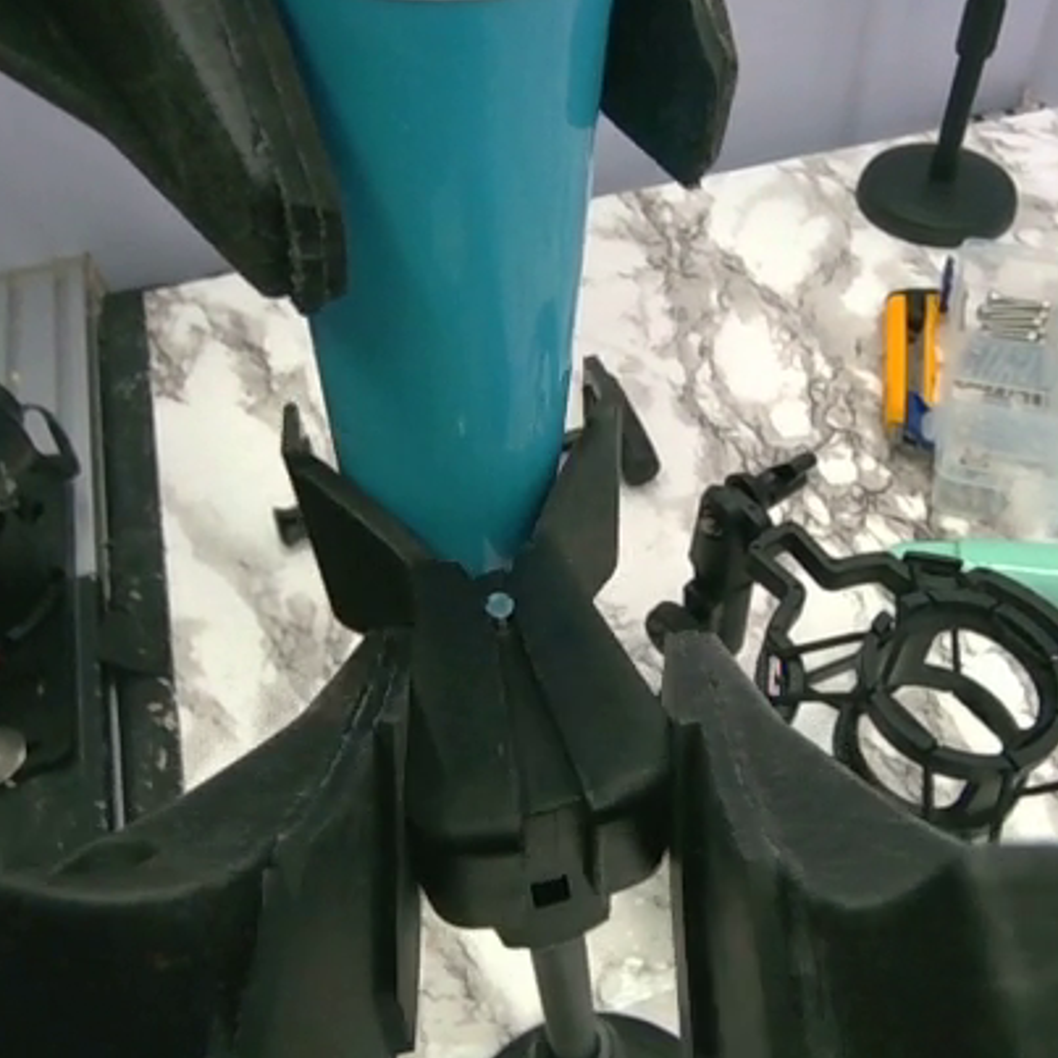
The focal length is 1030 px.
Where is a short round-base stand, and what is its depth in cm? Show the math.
Position in the image: (928, 208)
Opposite edges: (857, 195), (1017, 195)
Apparent size = 1017 − 857 = 160 px
Actual size ≈ 10.9 cm
Distance = focal length × actual size / apparent size = 1030 × 10.9 / 160 = 70.2 cm
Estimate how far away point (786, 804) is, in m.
0.08
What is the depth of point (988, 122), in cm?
79.7
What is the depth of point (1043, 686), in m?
0.25
